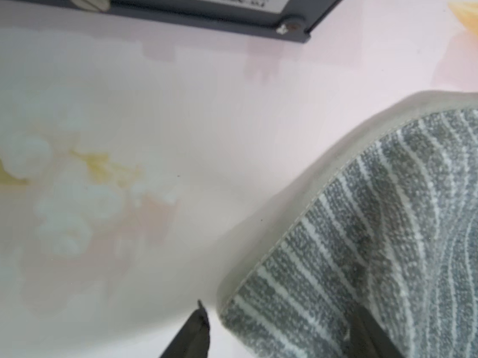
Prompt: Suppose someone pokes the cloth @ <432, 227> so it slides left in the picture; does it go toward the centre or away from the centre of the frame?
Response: toward the centre

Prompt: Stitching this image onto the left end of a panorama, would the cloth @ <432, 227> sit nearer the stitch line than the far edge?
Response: yes

